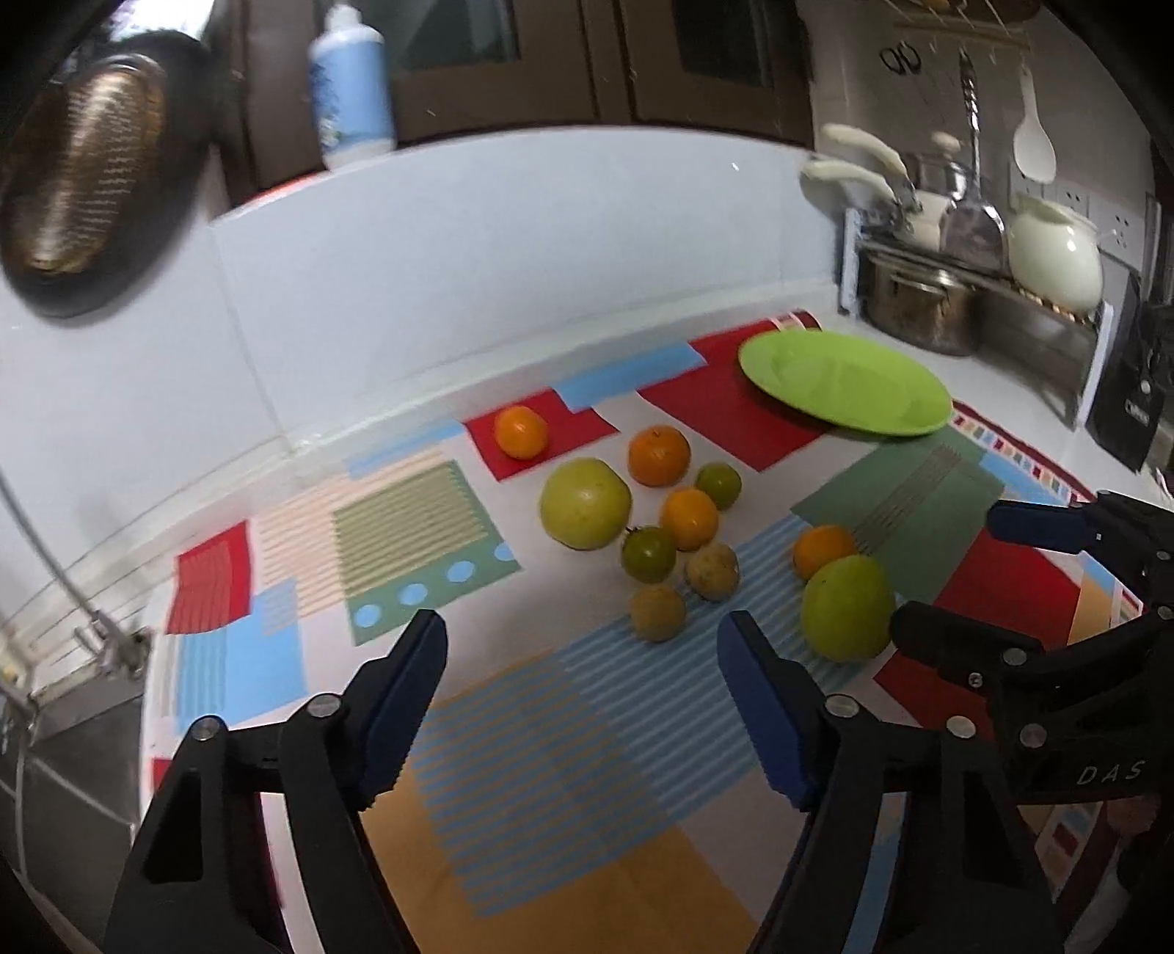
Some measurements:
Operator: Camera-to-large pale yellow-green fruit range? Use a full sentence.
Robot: In this image, the depth of the large pale yellow-green fruit is roughly 23.6 cm.
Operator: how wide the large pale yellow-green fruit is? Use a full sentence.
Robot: The large pale yellow-green fruit measures 4.9 cm across.
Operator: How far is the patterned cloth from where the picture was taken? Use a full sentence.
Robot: From the look of it, the patterned cloth is 16.4 cm from the camera.
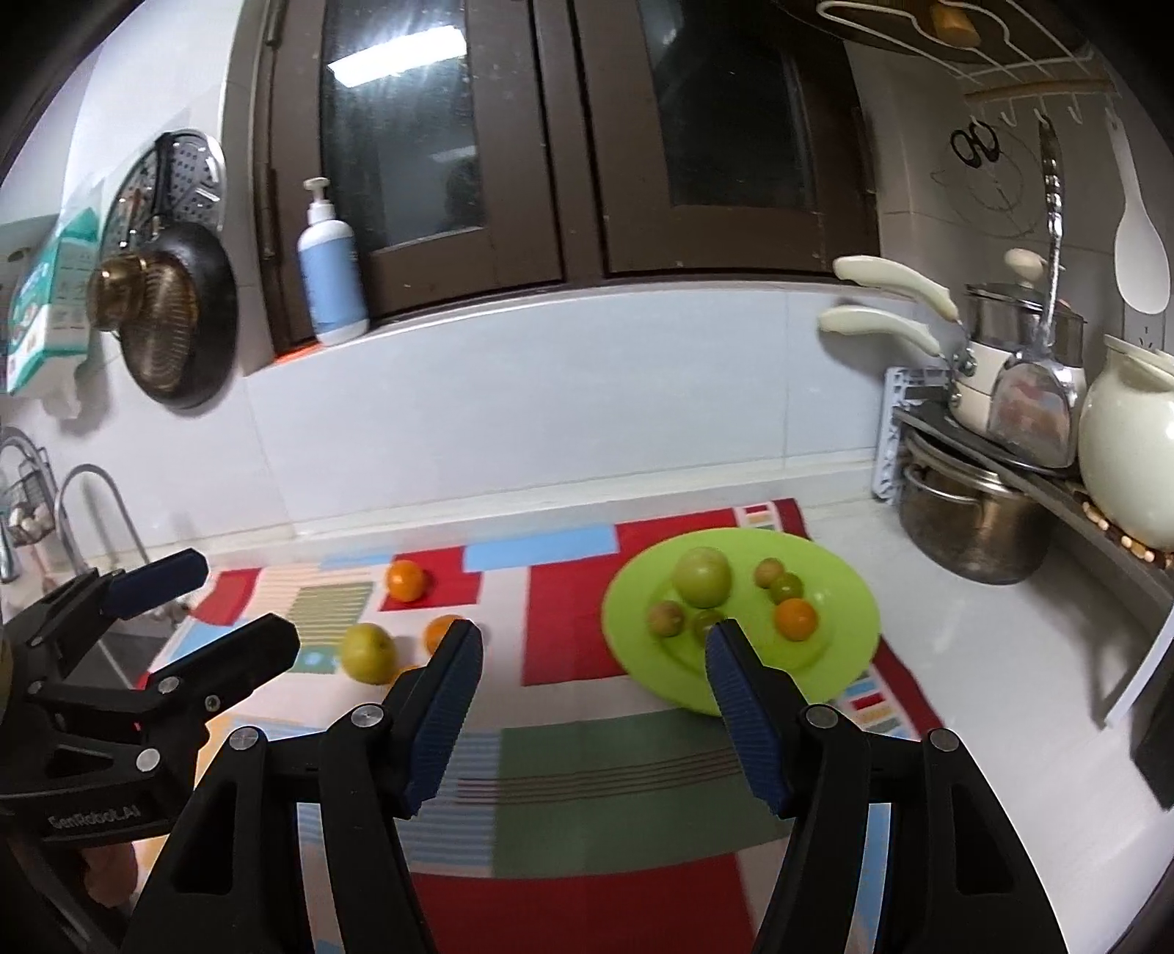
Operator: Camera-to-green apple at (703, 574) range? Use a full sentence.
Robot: In this image, the depth of the green apple at (703, 574) is roughly 34.5 cm.
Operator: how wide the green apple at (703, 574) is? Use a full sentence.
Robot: The green apple at (703, 574) measures 4.9 cm across.
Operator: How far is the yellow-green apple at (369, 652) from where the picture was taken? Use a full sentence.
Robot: From the look of it, the yellow-green apple at (369, 652) is 30.1 cm from the camera.
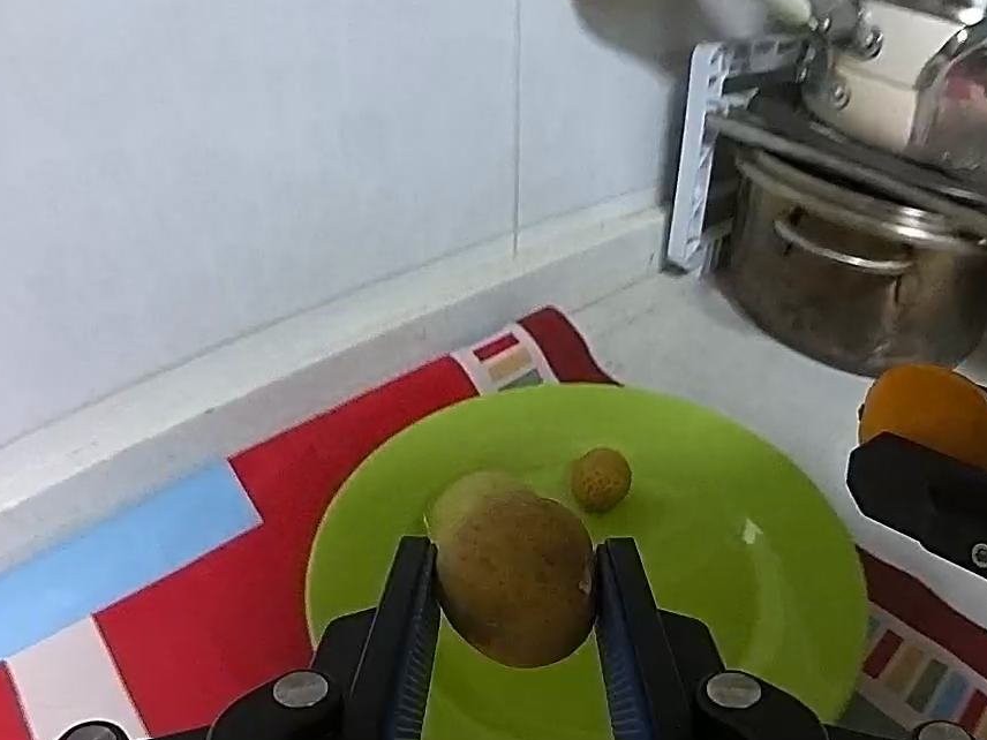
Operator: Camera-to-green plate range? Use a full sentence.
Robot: In this image, the depth of the green plate is roughly 28.3 cm.
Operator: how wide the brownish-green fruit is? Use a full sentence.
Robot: The brownish-green fruit measures 2.4 cm across.
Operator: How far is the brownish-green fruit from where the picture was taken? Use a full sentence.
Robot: From the look of it, the brownish-green fruit is 10.4 cm from the camera.
